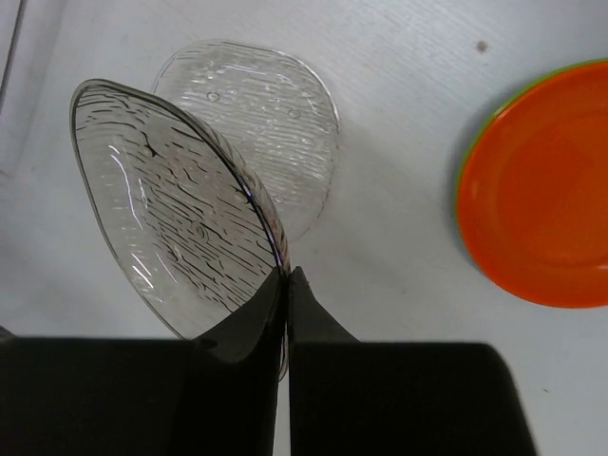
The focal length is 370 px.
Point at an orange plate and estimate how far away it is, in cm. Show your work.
Position in the image: (533, 203)
Opposite edges: (532, 86), (532, 301)
Apparent size = 301 - 86 = 215 px
Actual size ≈ 13.9 cm
Distance from the camera = focal length · actual size / apparent size = 370 · 13.9 / 215 = 23.9 cm
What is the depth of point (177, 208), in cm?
18.8
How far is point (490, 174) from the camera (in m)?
0.24
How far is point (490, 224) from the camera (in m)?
0.25
